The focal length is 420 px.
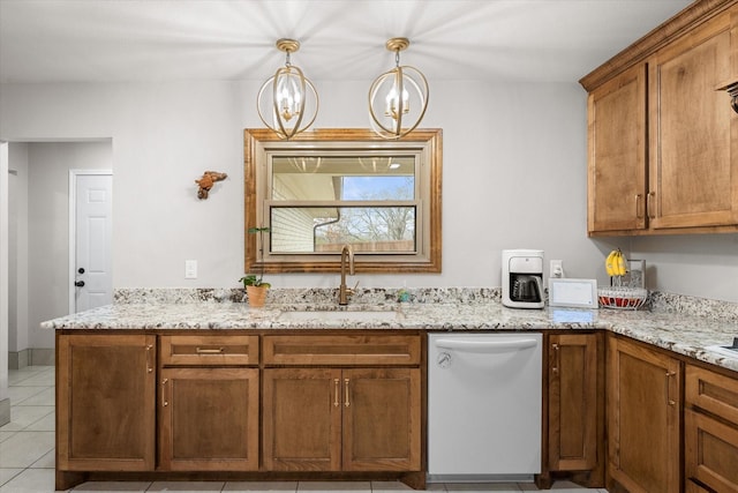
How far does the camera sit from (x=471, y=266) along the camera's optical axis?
2764 mm

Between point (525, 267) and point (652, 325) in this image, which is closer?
point (652, 325)

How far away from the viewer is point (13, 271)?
3.99 meters

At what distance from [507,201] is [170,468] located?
2493 millimetres

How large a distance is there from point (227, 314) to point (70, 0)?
1644 millimetres

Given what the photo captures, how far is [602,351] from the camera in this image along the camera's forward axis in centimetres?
211

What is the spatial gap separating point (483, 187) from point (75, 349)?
8.26 feet

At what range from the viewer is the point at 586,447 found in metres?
2.11

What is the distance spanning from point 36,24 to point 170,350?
1744mm

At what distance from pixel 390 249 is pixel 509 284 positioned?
78cm

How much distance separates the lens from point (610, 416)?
206cm

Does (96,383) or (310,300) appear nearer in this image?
(96,383)

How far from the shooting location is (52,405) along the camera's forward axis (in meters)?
3.17

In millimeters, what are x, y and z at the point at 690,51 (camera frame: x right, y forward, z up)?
(1484, 1923, 901)

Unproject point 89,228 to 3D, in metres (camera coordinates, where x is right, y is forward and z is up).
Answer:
(-2.83, 4.21, 0.19)

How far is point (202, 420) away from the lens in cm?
212

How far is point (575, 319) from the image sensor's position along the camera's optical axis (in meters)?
2.18

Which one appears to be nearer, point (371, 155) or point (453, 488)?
point (453, 488)

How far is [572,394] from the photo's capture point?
2.12m

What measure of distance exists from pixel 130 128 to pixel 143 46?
65 cm

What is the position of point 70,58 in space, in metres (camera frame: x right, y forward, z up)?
(-1.73, 2.42, 1.09)
